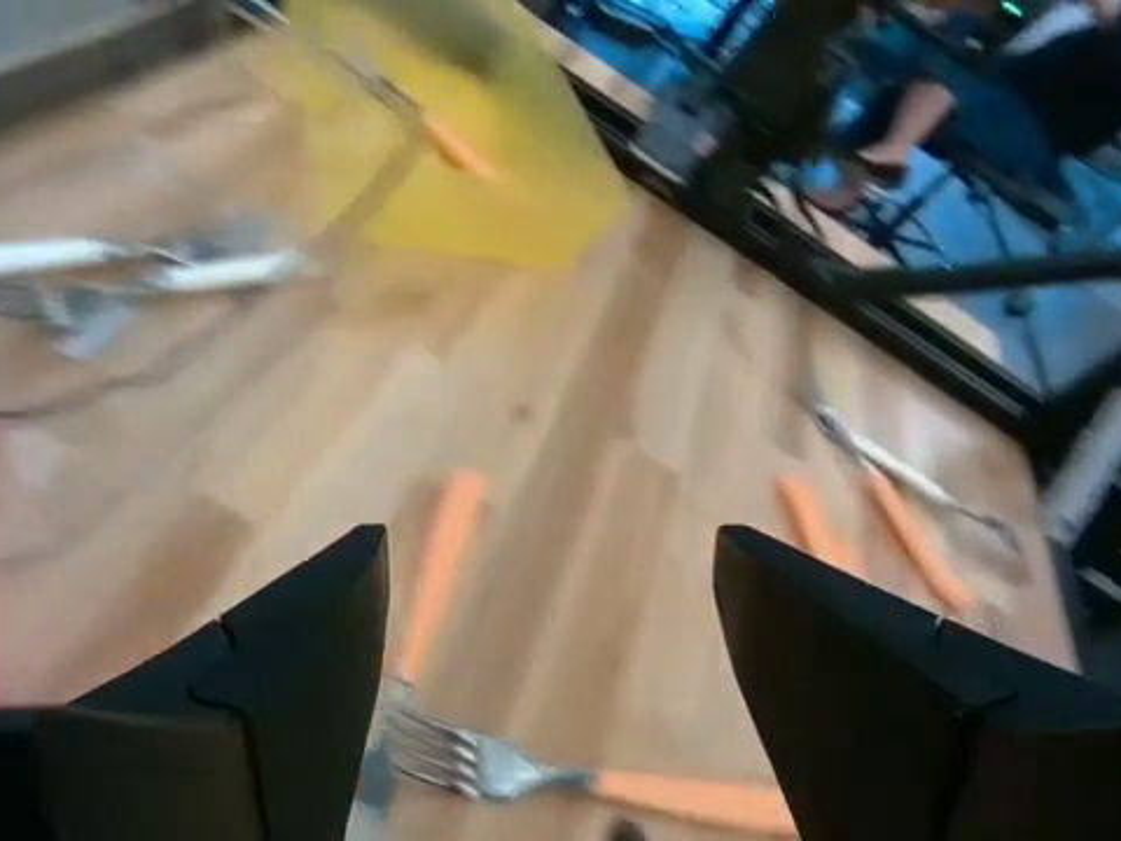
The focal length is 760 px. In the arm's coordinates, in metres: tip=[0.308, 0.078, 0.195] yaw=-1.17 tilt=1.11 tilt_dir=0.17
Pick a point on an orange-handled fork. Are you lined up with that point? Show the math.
Orange-handled fork: at (657, 795)
Going straight down, the gripper lands: below the picture
Error right in the picture ≈ 0.158 m
Error up in the picture ≈ 0.032 m
Picture right, in the arm's axes = (cos(yaw), sin(yaw)) = (cos(-1.17), sin(-1.17)) = (0.390, -0.921)
Picture up, in the arm's axes = (-sin(yaw), cos(yaw)) = (0.921, 0.390)
Move = error right × picture right + error up × picture up = 0.158 × (0.390, -0.921) + 0.032 × (0.921, 0.390) = (0.091, -0.133) m
Goal = tip + move = (0.308, 0.078) + (0.091, -0.133) = (0.399, -0.055) m
Length of the move = √(0.091² + (-0.133)²) = 0.161 m
Lined up (within 0.02 m)? 0.161 ≥ 0.02, so no
